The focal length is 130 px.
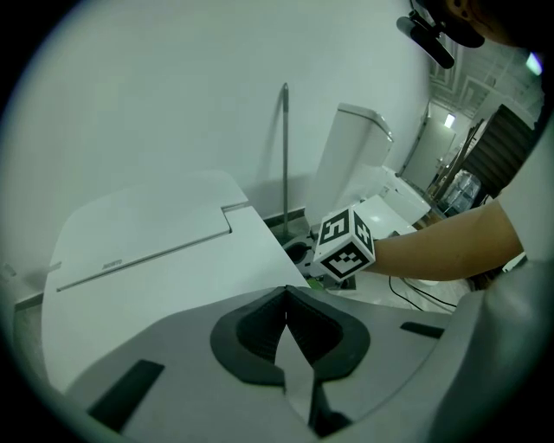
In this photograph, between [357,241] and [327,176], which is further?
[327,176]

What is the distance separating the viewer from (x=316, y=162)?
2.383 ft

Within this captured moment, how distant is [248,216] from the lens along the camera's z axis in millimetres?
201

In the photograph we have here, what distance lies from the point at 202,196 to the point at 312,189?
39.3 centimetres

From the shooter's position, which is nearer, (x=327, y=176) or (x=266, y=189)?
(x=327, y=176)

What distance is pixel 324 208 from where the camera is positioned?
464mm

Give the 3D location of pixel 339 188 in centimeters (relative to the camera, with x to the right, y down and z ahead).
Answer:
(19.3, -11.2, 39.1)

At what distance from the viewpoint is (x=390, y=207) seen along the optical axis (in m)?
1.02

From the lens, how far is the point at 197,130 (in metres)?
0.34

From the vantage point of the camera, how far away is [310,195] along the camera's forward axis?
506 mm

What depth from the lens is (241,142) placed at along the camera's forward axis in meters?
0.46

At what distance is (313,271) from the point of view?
206mm

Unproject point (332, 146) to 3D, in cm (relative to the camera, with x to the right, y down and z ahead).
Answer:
(16.6, -23.8, 35.8)

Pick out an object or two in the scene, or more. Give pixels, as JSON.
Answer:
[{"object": "lid", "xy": [148, 260]}]

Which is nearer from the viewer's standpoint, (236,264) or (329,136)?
(236,264)

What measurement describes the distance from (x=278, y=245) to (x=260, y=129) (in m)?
0.50

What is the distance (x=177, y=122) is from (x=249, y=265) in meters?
0.49

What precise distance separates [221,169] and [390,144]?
72.1 centimetres
